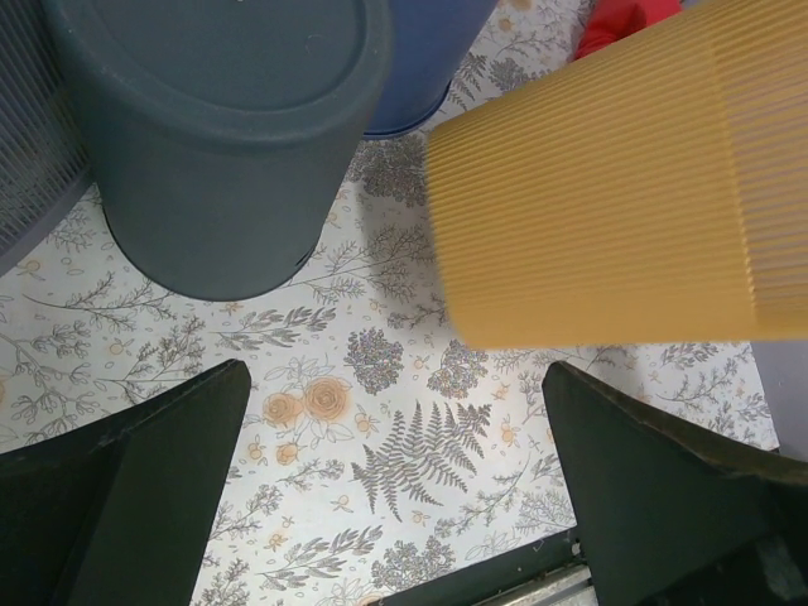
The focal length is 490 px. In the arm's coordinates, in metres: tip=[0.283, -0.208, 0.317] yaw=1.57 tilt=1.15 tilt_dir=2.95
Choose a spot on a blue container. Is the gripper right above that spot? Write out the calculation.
Blue container: pixel (436, 30)
Where the gripper would land: (264, 407)
Offset right in the picture ≈ 0.099 m
Offset up in the picture ≈ 0.296 m
Picture right, in the arm's axes = (cos(yaw), sin(yaw)) = (cos(1.57), sin(1.57)) = (0.001, 1.000)
Picture up, in the arm's axes = (-sin(yaw), cos(yaw)) = (-1.000, 0.001)
Move = offset right × picture right + offset up × picture up = 0.099 × (0.001, 1.000) + 0.296 × (-1.000, 0.001) = (-0.296, 0.099) m
Target = tip + move = (0.283, -0.208) + (-0.296, 0.099) = (-0.013, -0.109) m
Distance to move = √((-0.296)² + 0.099²) = 0.312 m
Lined up (within 0.02 m)? 0.312 ≥ 0.02, so no
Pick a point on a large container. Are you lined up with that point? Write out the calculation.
Large container: pixel (222, 110)
Where the gripper would land: (264, 407)
Offset right in the picture ≈ -0.055 m
Offset up in the picture ≈ 0.116 m
Picture right, in the arm's axes = (cos(yaw), sin(yaw)) = (cos(1.57), sin(1.57)) = (0.001, 1.000)
Picture up, in the arm's axes = (-sin(yaw), cos(yaw)) = (-1.000, 0.001)
Move = offset right × picture right + offset up × picture up = -0.055 × (0.001, 1.000) + 0.116 × (-1.000, 0.001) = (-0.116, -0.055) m
Target = tip + move = (0.283, -0.208) + (-0.116, -0.055) = (0.167, -0.263) m
Distance to move = √((-0.116)² + (-0.055)²) = 0.128 m
Lined up (within 0.02 m)? 0.128 ≥ 0.02, so no
